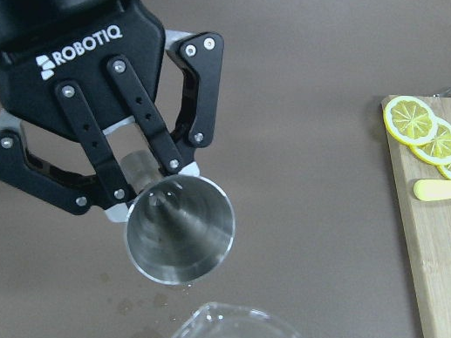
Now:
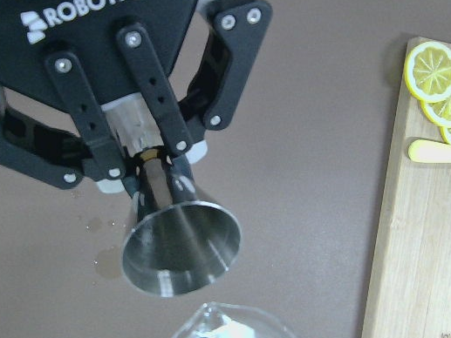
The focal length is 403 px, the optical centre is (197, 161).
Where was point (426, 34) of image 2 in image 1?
[395, 92]
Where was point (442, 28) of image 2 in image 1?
[409, 87]
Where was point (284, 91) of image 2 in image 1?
[282, 158]
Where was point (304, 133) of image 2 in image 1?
[310, 192]
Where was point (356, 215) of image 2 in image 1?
[385, 266]
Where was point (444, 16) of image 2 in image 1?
[407, 78]
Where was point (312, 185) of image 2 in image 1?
[332, 241]
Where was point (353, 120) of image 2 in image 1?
[353, 175]
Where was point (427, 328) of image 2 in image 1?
out of view
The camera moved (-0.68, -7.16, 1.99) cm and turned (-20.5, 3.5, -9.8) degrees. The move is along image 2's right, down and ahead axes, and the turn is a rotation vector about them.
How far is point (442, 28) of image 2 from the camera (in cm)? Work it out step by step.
Same point in image 1: (409, 87)
Lens distortion: small
Corrected for the turn = (409, 87) rotated by (20.5, -3.5, 9.8) degrees = (425, -32)
Shift in y = -32 - 28 = -60 px
Pixels from centre = -32 - 161 = -193 px
Depth = (focal length * move down - pixels from centre * move ahead) / shift = (403 * (-7.16) - (-193) * 1.99) / (-60) = (-2885.48 - (-384.07)) / (-60) = -2501.41 / (-60) = 41.7 cm
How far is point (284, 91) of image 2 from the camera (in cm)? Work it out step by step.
Same point in image 1: (282, 158)
Lens distortion: small
Corrected for the turn = (282, 158) rotated by (20.5, -3.5, 9.8) degrees = (273, 22)
Shift in y = 22 - 91 = -69 px
Pixels from centre = 22 - 161 = -139 px
Depth = (focal length * move down - pixels from centre * move ahead) / shift = (403 * (-7.16) - (-139) * 1.99) / (-69) = (-2885.48 - (-276.61)) / (-69) = -2608.87 / (-69) = 37.8 cm
